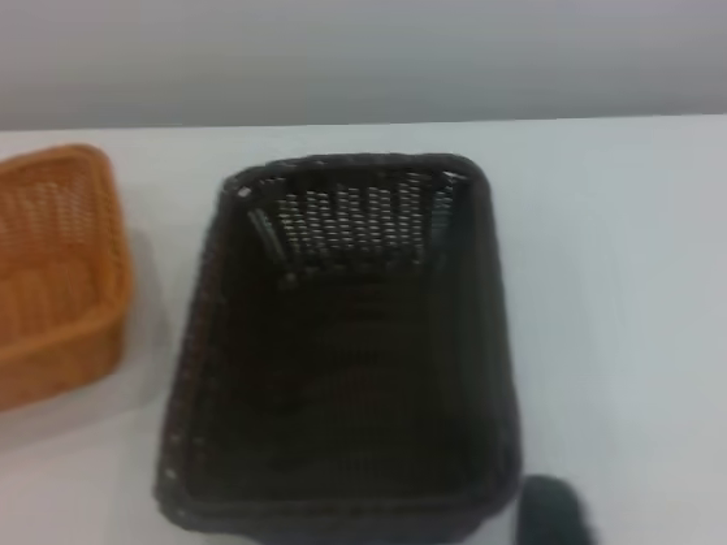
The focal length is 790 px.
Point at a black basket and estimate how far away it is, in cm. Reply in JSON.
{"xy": [342, 410], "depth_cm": 52.5}
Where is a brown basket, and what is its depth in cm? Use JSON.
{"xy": [53, 280], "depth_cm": 60.4}
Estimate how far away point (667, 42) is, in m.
0.72
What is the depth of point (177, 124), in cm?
79.3
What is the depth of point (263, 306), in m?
0.57
